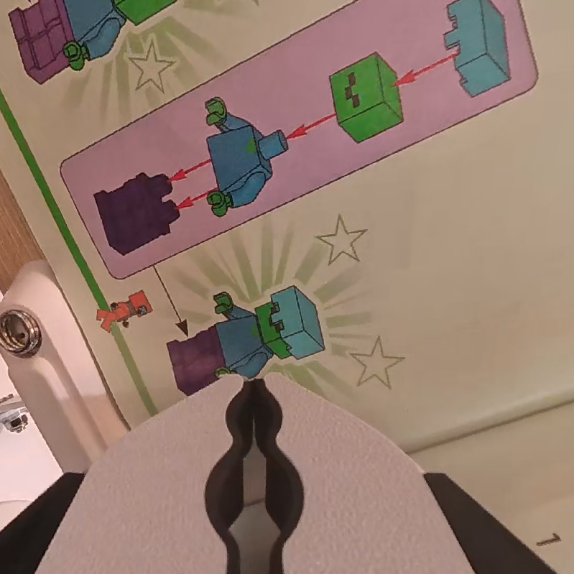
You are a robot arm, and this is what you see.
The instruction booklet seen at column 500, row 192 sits 12.2cm from the camera.
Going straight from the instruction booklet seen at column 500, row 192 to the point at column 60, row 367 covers 10.2cm.
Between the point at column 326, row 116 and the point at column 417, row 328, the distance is 4.7cm.
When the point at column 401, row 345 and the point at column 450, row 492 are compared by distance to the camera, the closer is the point at column 450, row 492.
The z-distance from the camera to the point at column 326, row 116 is 12.7cm.
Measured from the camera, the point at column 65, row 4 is 13.4cm away.
